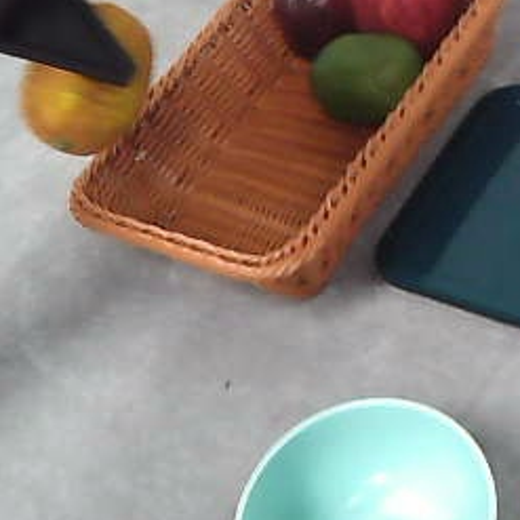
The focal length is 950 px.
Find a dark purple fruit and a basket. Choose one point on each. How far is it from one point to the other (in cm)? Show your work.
Dark purple fruit: pixel (310, 5), depth: about 62.0 cm
Basket: pixel (236, 180), depth: about 63.1 cm
Difference across the image: about 12.2 cm
Depth difference = 63.1 - 62.0 = 1.1 cm
Total distance = sqrt(difference across the image^2 + depth difference^2) = sqrt(12.2^2 + 1.1^2) = 12.2 cm
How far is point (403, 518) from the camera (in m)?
0.46
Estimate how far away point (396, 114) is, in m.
0.54
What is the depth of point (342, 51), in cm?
58.5
